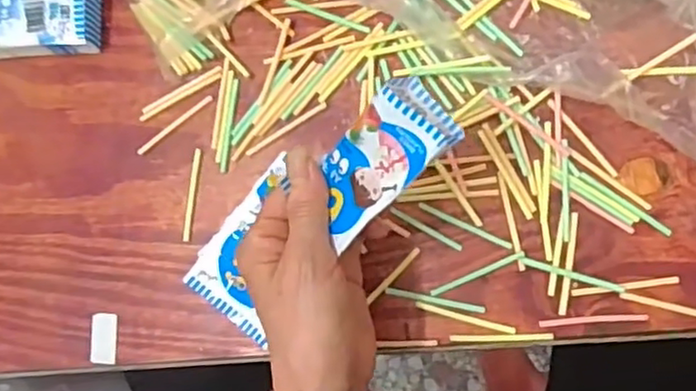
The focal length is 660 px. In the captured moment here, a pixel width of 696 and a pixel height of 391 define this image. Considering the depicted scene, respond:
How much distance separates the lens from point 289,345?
0.319 metres

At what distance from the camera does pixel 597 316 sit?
0.389m

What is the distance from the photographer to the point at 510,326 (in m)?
0.398

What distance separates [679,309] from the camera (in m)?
0.380

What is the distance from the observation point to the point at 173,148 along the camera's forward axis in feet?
1.478

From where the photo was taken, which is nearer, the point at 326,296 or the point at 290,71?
the point at 326,296

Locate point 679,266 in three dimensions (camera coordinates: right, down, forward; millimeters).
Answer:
(197, 42, 382)

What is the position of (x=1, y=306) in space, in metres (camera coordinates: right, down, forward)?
(-0.237, 0.076, 0.466)

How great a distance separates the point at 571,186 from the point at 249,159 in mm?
207

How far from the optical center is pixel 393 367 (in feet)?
3.392

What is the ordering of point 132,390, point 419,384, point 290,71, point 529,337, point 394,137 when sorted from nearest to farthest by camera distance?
1. point 394,137
2. point 529,337
3. point 290,71
4. point 132,390
5. point 419,384

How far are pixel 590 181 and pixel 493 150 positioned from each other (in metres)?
0.062

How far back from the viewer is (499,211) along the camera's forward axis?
404mm

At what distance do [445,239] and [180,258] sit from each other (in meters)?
0.177

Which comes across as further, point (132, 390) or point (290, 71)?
point (132, 390)

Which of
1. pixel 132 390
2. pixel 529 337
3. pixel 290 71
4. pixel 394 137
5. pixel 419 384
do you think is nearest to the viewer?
pixel 394 137

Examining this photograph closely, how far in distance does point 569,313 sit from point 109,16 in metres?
0.363

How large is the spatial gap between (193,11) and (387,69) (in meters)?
0.133

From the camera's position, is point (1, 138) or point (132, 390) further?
point (132, 390)

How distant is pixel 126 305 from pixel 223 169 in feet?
0.363

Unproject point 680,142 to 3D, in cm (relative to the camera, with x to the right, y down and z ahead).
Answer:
(18.2, -2.9, 35.3)

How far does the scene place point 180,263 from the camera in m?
0.447

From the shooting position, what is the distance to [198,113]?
1.472 feet
